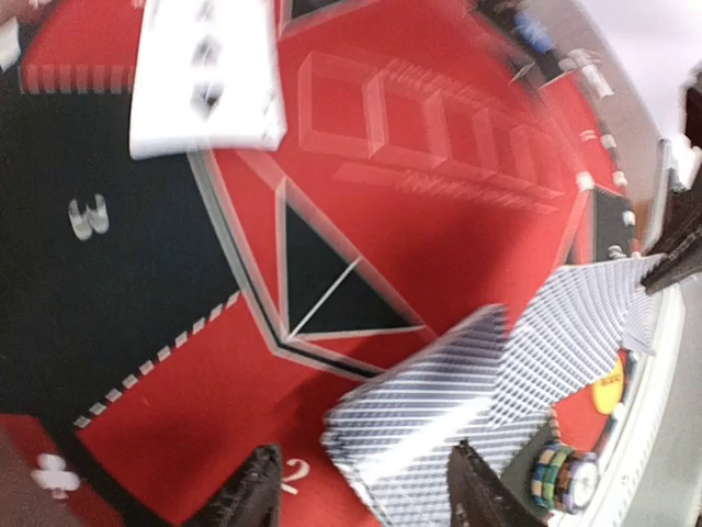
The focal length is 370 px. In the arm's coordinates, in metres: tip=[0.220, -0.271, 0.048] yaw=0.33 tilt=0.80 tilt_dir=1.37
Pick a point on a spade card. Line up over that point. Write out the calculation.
Spade card: pixel (205, 82)
Going straight down, the gripper lands at: (335, 448)
Gap right in the image ≈ -0.056 m
Gap up in the image ≈ 0.129 m
Image right, in the arm's axes = (cos(yaw), sin(yaw)) = (cos(0.33), sin(0.33)) = (0.946, 0.324)
Image up, in the arm's axes = (-sin(yaw), cos(yaw)) = (-0.324, 0.946)
Move = gap right · image right + gap up · image up = -0.056 · (0.946, 0.324) + 0.129 · (-0.324, 0.946) = (-0.095, 0.104) m
New position = tip + move = (0.220, -0.271) + (-0.095, 0.104) = (0.125, -0.167) m
Length of the move = √((-0.095)² + 0.104²) = 0.141 m
Lined up to begin with (within 0.02 m)? 0.141 ≥ 0.02, so no
